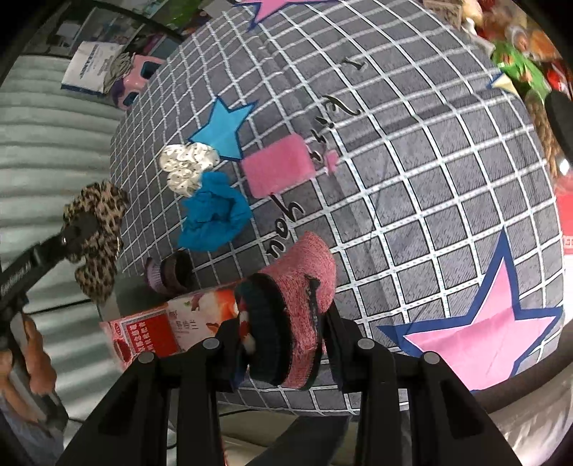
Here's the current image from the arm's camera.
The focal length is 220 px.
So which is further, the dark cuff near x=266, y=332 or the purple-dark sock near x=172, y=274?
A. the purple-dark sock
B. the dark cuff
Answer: A. the purple-dark sock
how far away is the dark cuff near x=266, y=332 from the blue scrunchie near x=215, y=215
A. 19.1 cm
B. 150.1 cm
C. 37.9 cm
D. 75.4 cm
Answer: A. 19.1 cm
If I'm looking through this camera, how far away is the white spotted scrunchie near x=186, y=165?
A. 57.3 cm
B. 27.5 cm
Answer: B. 27.5 cm
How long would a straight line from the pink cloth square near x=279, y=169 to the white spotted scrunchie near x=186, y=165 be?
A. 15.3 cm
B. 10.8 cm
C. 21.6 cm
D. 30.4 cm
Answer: A. 15.3 cm
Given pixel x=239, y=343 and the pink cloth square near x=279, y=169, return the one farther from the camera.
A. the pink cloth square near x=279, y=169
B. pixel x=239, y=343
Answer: A. the pink cloth square near x=279, y=169
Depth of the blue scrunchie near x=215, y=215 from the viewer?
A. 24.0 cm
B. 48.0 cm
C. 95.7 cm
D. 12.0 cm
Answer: A. 24.0 cm
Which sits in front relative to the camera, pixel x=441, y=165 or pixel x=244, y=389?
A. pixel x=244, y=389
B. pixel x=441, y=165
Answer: B. pixel x=441, y=165
